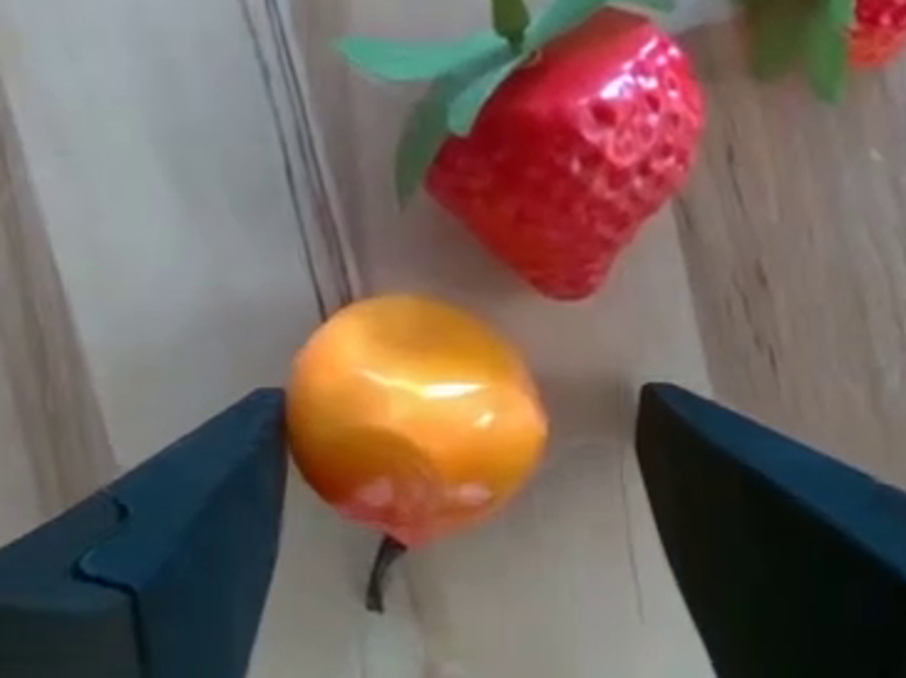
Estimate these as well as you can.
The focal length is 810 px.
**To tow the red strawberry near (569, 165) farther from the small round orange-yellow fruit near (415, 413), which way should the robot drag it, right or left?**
Right.

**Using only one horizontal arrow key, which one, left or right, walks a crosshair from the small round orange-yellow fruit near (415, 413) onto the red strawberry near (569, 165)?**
Right.

